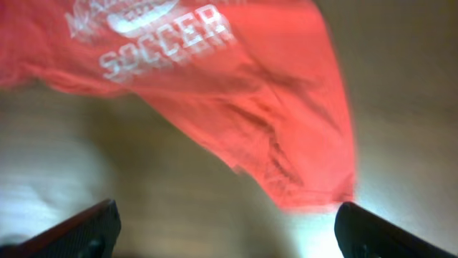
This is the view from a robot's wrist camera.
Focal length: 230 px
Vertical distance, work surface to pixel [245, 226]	0.000 metres
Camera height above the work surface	0.426 metres
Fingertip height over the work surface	0.332 metres
